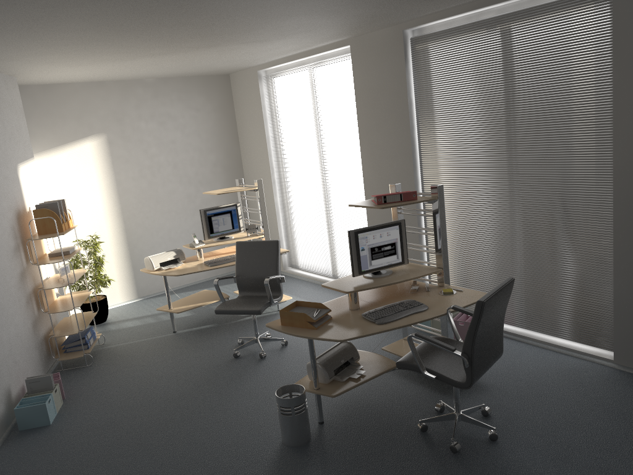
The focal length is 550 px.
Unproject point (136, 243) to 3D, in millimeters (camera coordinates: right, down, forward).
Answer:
(-2502, 90, 7639)

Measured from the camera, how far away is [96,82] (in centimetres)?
711

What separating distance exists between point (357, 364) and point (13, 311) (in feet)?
10.3

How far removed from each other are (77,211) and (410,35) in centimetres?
469

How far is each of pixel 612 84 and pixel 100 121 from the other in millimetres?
5955

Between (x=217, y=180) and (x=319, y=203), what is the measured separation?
1.90 m

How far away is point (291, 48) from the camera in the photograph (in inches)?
244

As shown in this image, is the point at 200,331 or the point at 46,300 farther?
the point at 200,331

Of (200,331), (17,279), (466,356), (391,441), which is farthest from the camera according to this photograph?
(200,331)

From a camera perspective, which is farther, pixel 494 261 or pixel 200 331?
pixel 200 331

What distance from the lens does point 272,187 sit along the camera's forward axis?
7.93 m

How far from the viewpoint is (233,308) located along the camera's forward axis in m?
5.18

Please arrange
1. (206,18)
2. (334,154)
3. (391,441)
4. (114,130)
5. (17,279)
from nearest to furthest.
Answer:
(391,441) < (206,18) < (17,279) < (334,154) < (114,130)

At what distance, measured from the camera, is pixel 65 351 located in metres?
5.70

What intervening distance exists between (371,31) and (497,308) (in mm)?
3446

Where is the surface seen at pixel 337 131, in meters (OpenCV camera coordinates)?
(0.26, -1.31, 6.76)

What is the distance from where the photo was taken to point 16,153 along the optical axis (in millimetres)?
5575

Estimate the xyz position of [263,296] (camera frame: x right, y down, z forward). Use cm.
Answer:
(-54, 60, 556)

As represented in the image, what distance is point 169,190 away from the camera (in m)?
7.84

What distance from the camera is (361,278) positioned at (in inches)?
175

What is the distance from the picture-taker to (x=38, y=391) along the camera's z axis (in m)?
4.70

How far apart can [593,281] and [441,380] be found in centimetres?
180

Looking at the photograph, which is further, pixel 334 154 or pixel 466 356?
pixel 334 154
